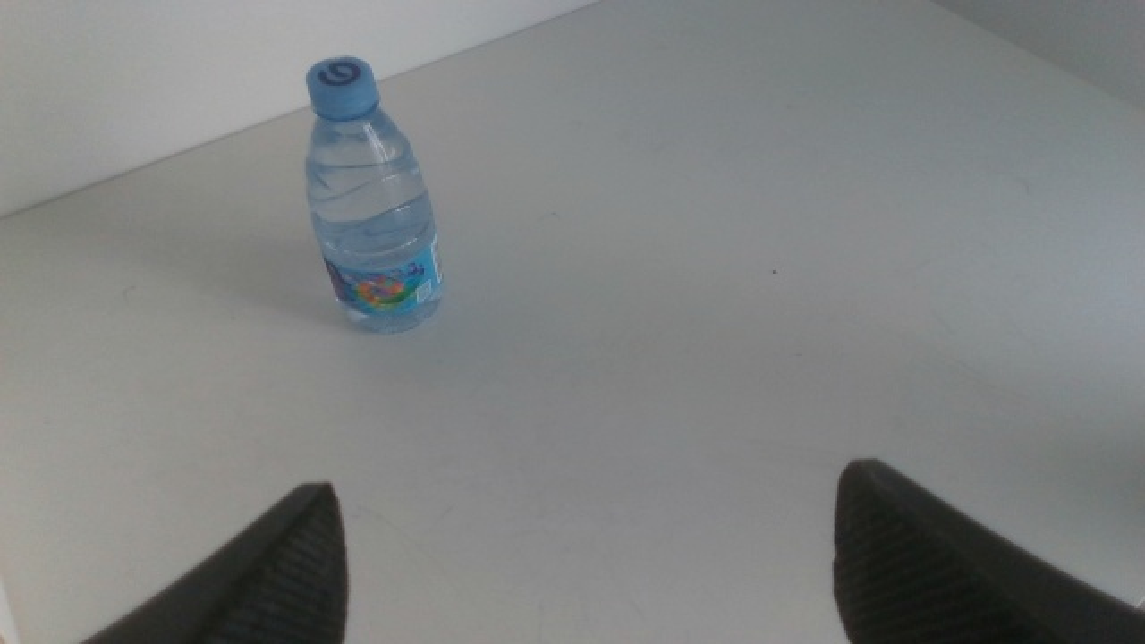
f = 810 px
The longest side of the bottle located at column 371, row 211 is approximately 15.7 centimeters.
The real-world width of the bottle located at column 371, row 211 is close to 6.0 centimeters.
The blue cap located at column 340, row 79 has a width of 3.1 centimeters.
